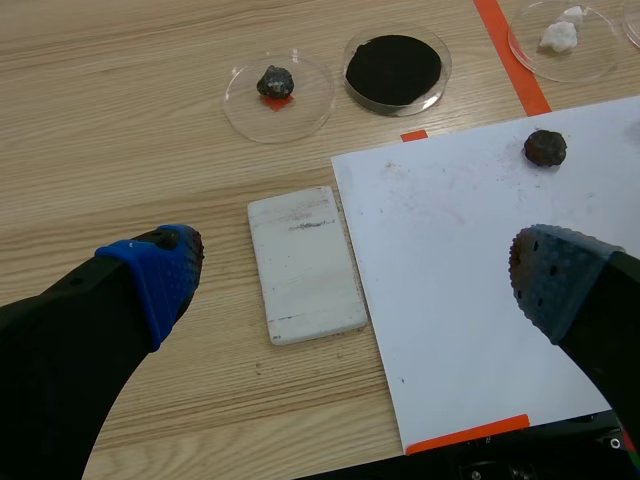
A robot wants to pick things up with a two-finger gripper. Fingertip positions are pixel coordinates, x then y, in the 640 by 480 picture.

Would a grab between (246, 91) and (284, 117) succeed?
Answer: No

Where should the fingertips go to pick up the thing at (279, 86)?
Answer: [[262, 72], [298, 103]]

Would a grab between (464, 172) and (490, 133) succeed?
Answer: No

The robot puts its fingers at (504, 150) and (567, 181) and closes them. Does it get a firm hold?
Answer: No

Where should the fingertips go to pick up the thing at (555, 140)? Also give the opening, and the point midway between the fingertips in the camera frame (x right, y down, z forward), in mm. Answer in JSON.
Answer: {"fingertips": [[509, 143], [576, 162]], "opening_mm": 49, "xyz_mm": [163, -70, 290]}

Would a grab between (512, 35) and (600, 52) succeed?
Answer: Yes

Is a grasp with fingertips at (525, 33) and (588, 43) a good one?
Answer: Yes

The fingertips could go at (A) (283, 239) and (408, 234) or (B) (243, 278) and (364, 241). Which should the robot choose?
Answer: B

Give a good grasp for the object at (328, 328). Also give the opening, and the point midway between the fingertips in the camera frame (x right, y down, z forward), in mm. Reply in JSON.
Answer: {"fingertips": [[244, 278], [364, 250]], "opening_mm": 84, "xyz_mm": [-13, 12, 270]}

